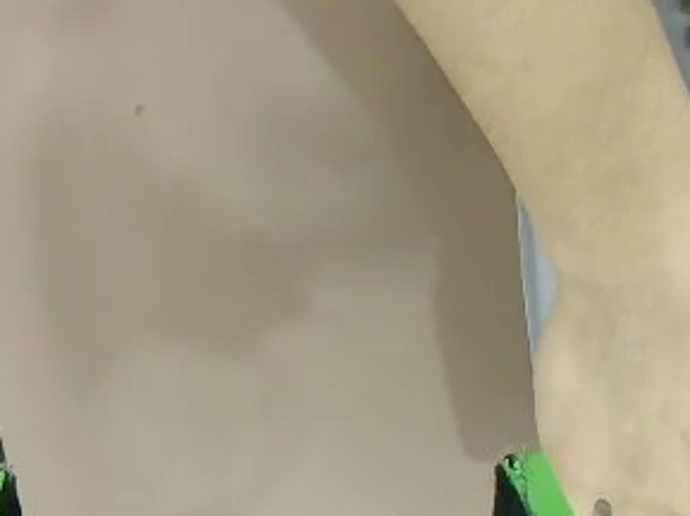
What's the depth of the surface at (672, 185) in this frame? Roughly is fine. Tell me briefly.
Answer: Around 0.21 m.
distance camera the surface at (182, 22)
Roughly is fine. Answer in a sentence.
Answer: The depth is 0.30 m.
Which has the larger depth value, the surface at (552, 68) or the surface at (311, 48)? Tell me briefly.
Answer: Farther: the surface at (311, 48)
